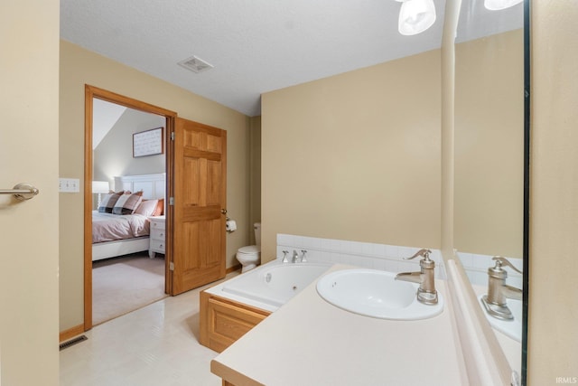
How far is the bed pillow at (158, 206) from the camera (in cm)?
445.3
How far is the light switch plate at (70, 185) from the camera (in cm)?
186.7
